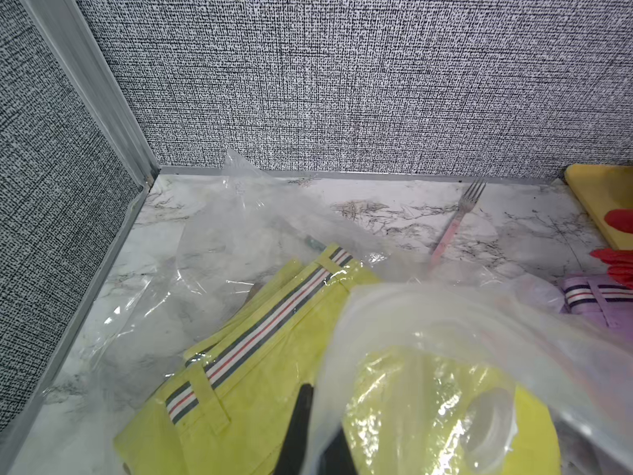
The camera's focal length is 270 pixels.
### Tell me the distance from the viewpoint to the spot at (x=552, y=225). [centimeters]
around 46.3cm

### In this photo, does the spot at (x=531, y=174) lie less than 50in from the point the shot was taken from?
yep

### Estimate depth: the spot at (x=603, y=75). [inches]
around 16.9in

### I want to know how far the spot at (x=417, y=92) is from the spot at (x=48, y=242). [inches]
around 22.8in

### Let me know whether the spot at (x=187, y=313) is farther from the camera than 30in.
nope

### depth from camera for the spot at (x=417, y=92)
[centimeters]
around 44.8cm

